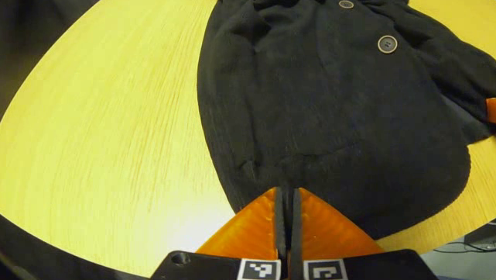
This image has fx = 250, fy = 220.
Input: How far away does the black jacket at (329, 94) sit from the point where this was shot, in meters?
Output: The black jacket at (329, 94) is at a depth of 0.182 meters.
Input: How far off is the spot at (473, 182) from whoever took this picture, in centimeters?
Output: The camera is separated from the spot at (473, 182) by 12.6 centimeters.
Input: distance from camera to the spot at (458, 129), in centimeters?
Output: The distance between the lens and the spot at (458, 129) is 14.3 centimeters.
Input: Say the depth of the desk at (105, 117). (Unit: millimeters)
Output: Relative to the camera, the desk at (105, 117) sits at a depth of 209 millimeters.
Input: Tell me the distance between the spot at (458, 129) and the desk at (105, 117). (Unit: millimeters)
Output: The direct distance between the spot at (458, 129) and the desk at (105, 117) works out to 311 millimeters.
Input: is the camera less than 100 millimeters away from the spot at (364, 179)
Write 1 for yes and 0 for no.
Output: 0
